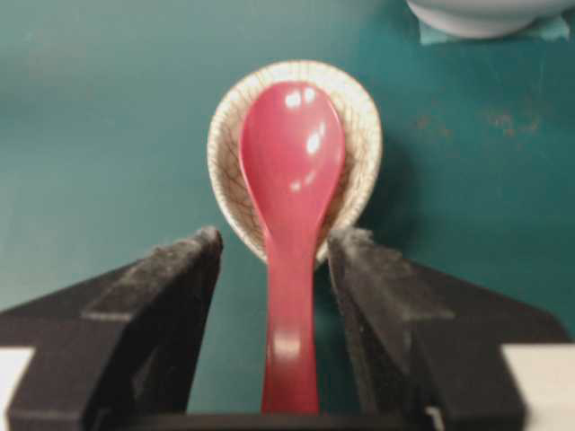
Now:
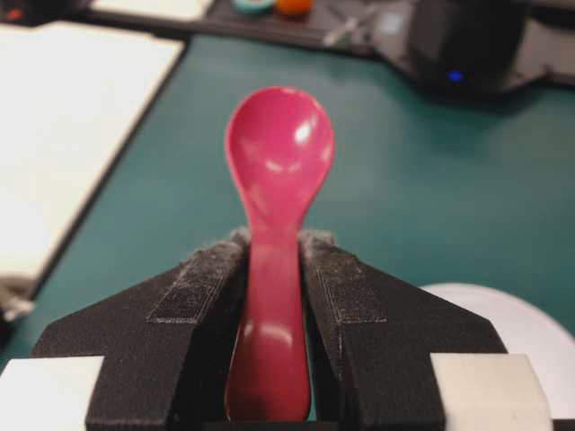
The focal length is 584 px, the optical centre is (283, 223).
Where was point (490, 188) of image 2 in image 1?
out of view
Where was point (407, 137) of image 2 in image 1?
out of view
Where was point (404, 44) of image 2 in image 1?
out of view
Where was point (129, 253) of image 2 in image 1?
out of view
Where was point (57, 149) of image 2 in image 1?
out of view
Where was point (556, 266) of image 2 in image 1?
out of view
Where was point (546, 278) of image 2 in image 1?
out of view
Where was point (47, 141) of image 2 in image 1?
out of view
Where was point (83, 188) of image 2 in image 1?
out of view
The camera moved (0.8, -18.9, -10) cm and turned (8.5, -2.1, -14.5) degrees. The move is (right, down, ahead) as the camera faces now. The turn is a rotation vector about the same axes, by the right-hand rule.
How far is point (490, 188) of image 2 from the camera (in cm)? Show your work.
Match in image 1: out of view, so can't triangulate
Depth by eye ≈ 55.4 cm
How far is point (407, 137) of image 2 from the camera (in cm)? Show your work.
Match in image 1: out of view, so can't triangulate
Depth by eye ≈ 59.9 cm
